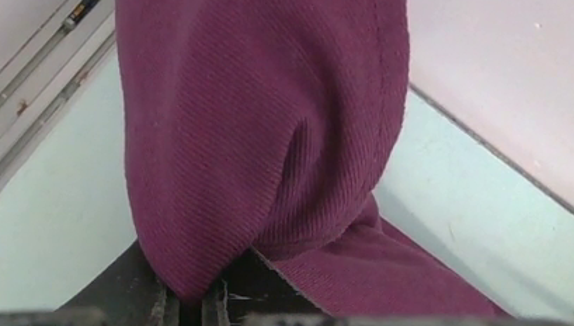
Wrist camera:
- depth to the spot at pixel (x=191, y=198): 9.5 centimeters
- depth to the spot at pixel (x=55, y=10): 45.4 centimeters
- depth to the spot at pixel (x=208, y=69): 9.8 centimeters
- depth to the spot at pixel (x=233, y=316): 7.7 centimeters
